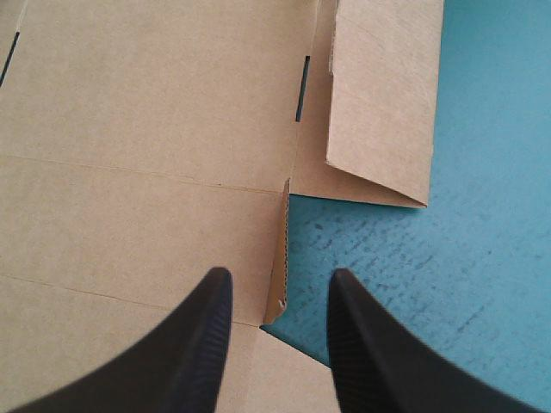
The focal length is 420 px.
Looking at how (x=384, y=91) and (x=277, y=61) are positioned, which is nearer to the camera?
(x=384, y=91)

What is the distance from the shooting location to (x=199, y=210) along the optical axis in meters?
0.337

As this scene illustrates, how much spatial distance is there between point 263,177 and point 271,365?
139 millimetres

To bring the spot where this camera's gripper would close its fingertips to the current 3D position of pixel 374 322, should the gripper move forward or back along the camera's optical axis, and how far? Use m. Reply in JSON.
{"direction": "back", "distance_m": 0.033}

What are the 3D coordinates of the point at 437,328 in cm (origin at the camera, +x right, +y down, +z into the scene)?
(11.4, 9.9, 29.9)

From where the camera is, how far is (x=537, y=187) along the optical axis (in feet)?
1.037

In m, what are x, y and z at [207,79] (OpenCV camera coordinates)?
(-0.058, -0.093, 0.368)

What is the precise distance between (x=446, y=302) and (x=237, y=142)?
19.8cm

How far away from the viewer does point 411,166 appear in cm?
30.8

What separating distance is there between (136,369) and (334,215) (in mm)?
265

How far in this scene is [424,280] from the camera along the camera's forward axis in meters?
0.308

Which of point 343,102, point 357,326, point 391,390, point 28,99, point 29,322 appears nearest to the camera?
point 391,390

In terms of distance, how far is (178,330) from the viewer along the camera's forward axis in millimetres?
84

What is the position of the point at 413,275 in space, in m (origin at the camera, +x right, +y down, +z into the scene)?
(0.101, 0.065, 0.309)

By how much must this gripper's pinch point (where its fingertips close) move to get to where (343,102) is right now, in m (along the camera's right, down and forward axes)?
(0.043, -0.086, 0.151)

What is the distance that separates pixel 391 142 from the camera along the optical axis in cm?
29.6

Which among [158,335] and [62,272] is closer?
[158,335]

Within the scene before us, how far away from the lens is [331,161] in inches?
10.16

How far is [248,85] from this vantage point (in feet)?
1.191

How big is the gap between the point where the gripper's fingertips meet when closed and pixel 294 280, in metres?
0.199

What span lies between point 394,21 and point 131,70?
225mm

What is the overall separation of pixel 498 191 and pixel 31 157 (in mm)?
376

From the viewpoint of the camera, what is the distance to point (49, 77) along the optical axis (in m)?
0.384

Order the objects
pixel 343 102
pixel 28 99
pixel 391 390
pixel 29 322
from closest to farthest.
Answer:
1. pixel 391 390
2. pixel 343 102
3. pixel 29 322
4. pixel 28 99

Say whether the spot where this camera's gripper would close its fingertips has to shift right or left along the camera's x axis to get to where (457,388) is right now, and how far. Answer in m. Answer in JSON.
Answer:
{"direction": "right", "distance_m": 0.027}

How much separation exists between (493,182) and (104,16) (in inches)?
14.30
